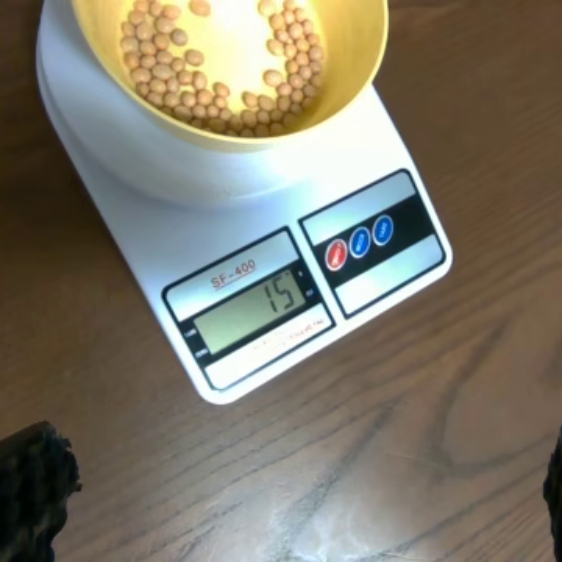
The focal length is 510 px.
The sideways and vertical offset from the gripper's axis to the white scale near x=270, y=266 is 0.021 m to the left and 0.028 m down.
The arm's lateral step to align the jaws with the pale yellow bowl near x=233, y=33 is 0.036 m to the left.
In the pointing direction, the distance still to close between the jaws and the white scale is 0.150 m.
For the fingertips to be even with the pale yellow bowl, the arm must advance 0.181 m.
